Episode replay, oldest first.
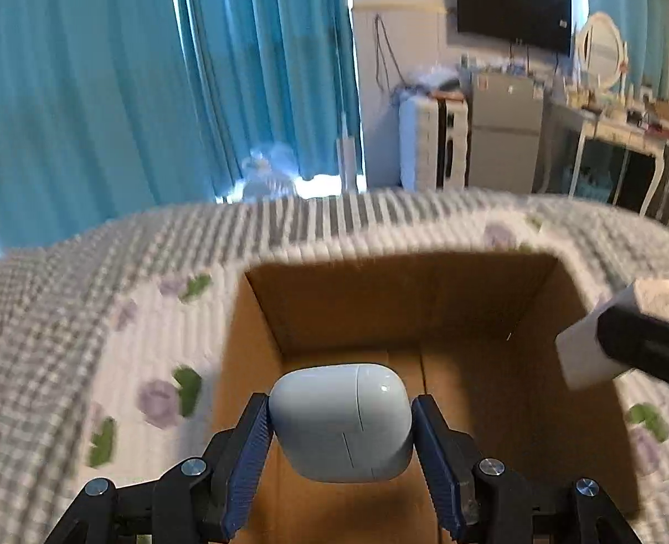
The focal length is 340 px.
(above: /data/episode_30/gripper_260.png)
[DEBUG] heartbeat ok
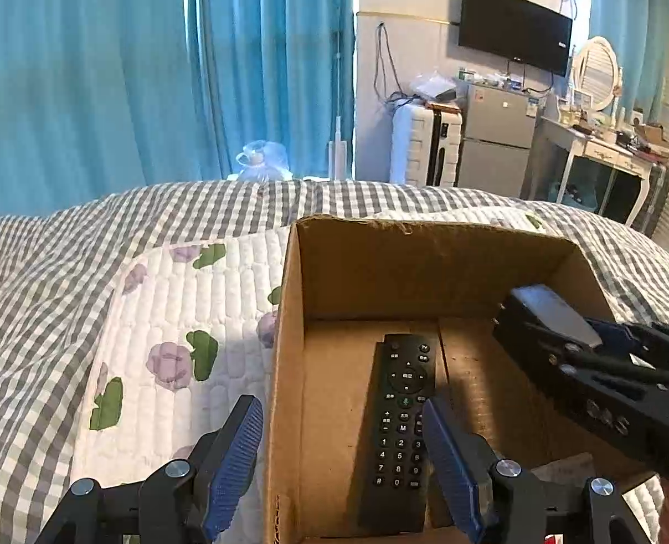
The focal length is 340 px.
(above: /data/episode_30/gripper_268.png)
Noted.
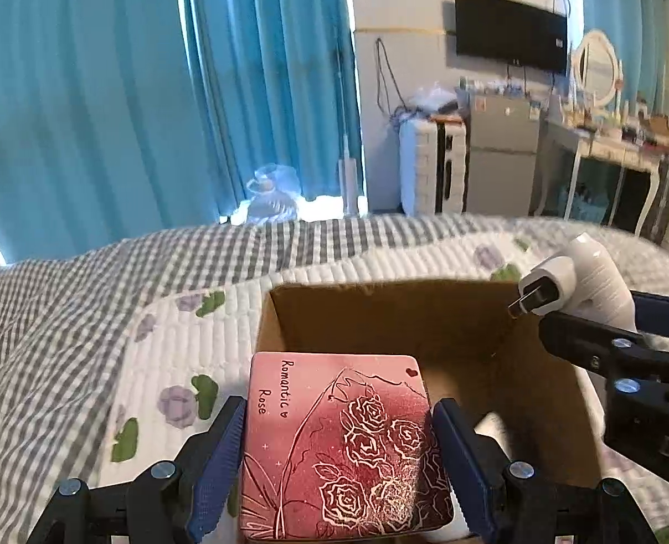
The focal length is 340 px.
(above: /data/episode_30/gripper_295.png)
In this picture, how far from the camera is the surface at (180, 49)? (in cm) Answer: 145.3 centimeters
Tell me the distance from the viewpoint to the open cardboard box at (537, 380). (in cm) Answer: 23.1 centimeters
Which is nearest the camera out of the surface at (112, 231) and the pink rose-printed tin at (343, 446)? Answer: The pink rose-printed tin at (343, 446)
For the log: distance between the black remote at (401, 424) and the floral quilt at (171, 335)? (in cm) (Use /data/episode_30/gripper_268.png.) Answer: 19.9 centimeters
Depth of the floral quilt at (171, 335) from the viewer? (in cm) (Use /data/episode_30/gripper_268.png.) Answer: 26.4 centimeters
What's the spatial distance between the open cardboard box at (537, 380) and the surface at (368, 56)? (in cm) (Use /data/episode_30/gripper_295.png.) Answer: 193.9 centimeters
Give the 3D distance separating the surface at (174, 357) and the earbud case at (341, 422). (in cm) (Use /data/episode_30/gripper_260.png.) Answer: 24.5 centimeters
